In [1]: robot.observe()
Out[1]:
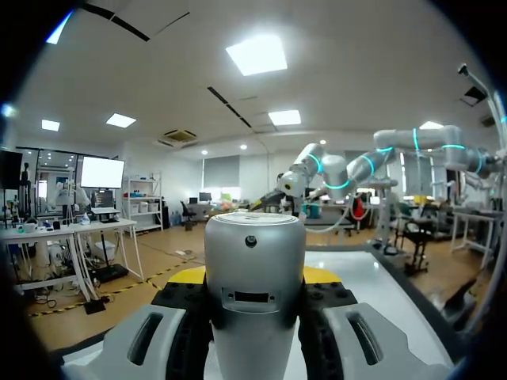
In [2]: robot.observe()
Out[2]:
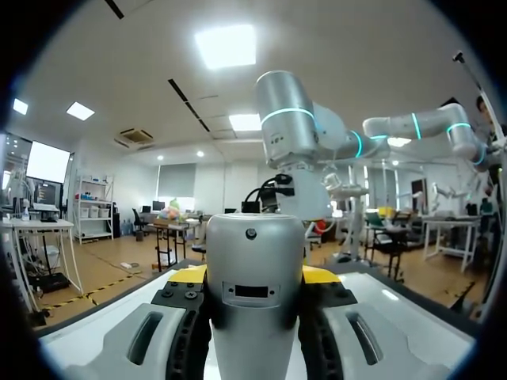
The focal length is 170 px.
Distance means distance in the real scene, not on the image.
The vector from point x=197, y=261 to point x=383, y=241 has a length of 2.63 metres.
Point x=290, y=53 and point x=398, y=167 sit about 5.00 metres from each other.
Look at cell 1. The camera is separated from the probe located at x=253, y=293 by 0.07 metres.
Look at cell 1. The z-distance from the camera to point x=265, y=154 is 5.48 metres.
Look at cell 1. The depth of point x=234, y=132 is 4.04 metres.
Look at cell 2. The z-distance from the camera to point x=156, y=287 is 0.30 metres.
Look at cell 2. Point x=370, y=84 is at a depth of 1.57 metres.
